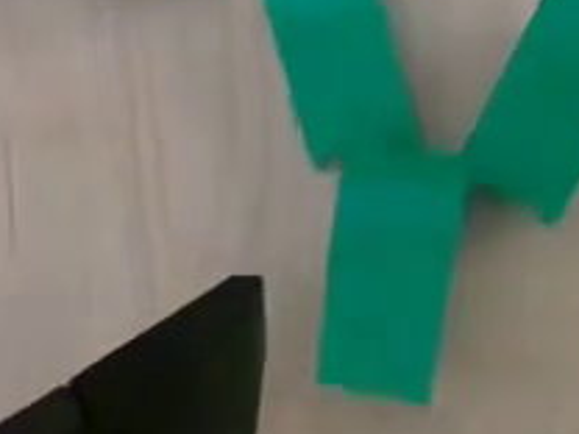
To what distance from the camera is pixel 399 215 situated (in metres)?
0.13

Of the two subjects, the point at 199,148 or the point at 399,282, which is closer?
the point at 399,282

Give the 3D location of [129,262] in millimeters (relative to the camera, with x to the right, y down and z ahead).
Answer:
(-27, 8, 157)

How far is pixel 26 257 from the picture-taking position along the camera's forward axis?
160 millimetres

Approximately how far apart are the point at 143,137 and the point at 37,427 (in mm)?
93

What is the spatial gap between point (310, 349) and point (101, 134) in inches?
2.04

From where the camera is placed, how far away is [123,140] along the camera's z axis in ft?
0.52

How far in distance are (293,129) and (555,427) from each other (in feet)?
0.21

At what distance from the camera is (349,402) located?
0.15 meters

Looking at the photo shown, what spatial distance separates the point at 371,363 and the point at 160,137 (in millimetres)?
55

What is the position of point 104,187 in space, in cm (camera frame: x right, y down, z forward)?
(-3.2, -0.5, 15.8)

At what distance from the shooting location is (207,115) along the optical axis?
15.5cm

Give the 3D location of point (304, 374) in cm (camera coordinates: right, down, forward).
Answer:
(0.3, 2.6, 15.0)

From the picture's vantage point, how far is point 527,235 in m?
0.14

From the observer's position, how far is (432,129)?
5.80 inches

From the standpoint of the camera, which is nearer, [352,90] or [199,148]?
[352,90]

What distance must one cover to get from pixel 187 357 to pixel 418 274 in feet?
0.18

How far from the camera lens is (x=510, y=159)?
0.417ft

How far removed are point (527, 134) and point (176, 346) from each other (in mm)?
65

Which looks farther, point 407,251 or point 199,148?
point 199,148

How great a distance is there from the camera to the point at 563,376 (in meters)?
0.14
